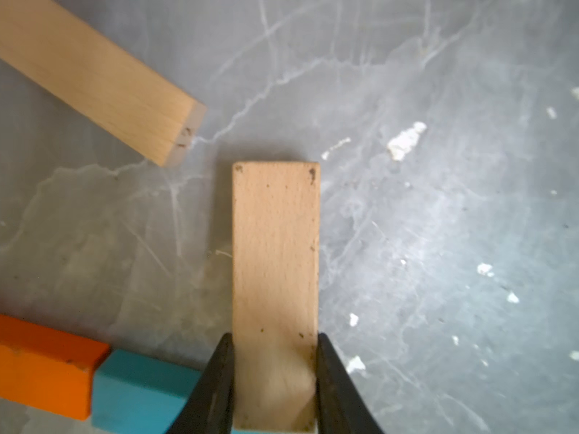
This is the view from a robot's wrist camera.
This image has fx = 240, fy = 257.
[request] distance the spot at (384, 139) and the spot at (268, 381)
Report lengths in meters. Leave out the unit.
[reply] 0.090
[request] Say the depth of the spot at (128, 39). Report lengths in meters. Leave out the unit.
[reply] 0.085
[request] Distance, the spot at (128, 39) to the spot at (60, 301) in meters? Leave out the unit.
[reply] 0.114
